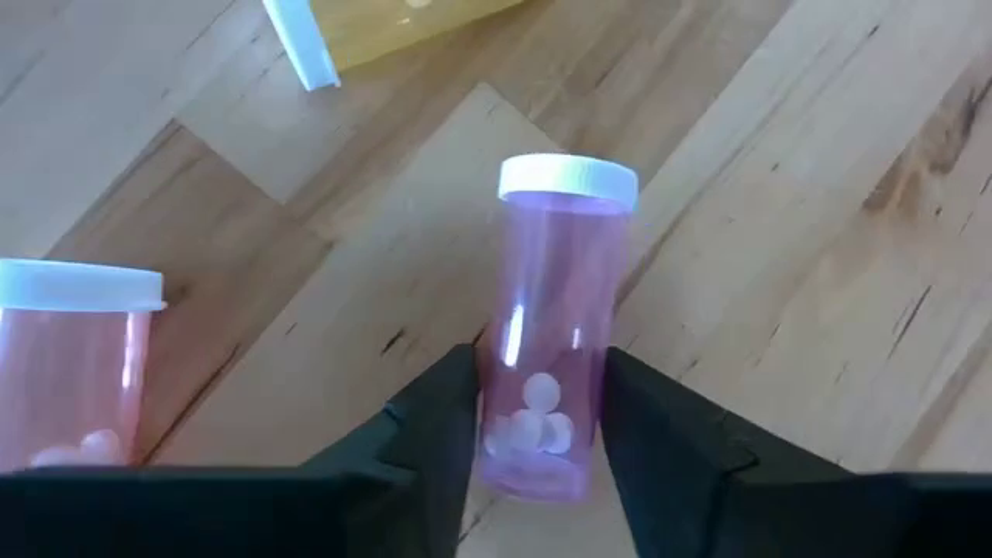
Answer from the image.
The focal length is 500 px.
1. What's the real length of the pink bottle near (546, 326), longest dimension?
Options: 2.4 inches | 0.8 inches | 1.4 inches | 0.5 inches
2.4 inches
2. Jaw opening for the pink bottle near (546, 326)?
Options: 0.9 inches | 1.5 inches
0.9 inches
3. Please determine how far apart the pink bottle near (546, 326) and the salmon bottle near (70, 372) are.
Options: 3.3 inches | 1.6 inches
3.3 inches
